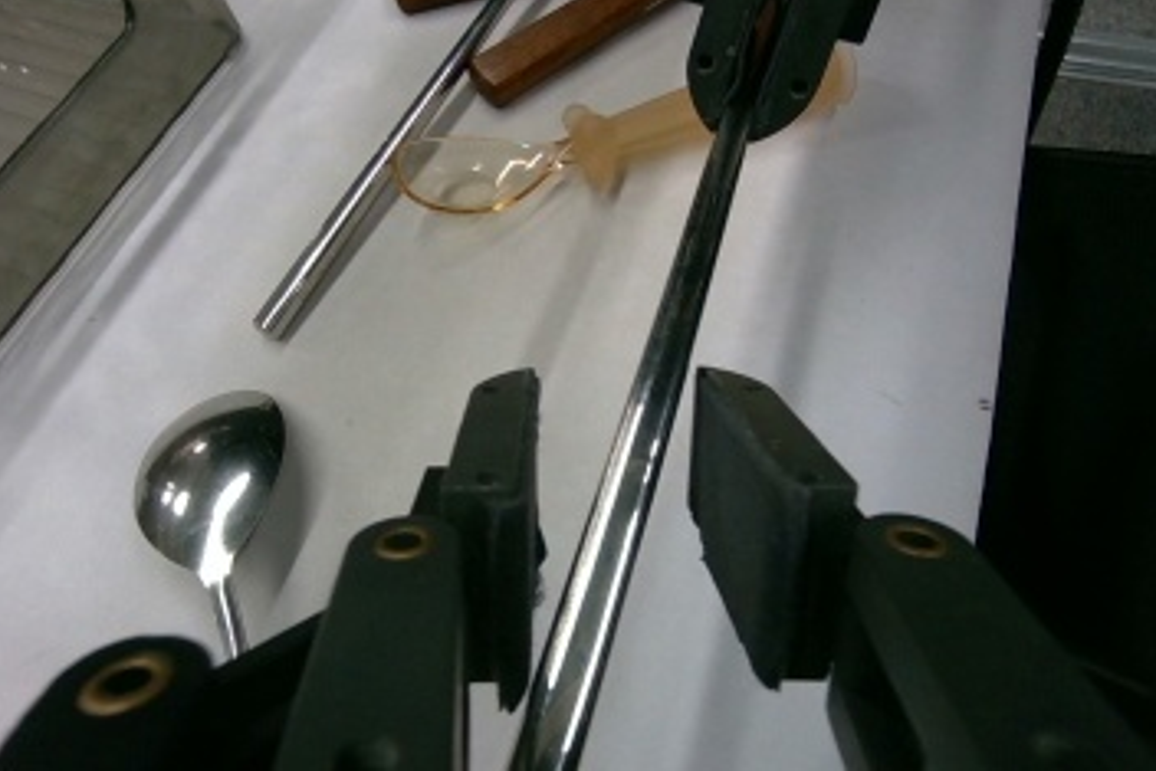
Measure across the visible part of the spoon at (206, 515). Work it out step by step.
True size ~ 2.8 cm
Edge pixels: (136, 501), (255, 525)
Size in pixels = sqrt((255 - 136)**2 + (525 - 501)**2) = 121 px
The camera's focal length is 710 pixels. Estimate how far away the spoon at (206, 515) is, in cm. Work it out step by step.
Depth = focal length * true size / size in pixels = 710 * 2.8 / 121 = 16.4 cm
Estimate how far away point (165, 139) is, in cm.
22.4
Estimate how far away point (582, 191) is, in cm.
20.0
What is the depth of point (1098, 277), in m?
0.234
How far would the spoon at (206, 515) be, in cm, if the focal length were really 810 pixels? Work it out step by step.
Depth = focal length * true size / size in pixels = 810 * 2.8 / 121 = 18.7 cm
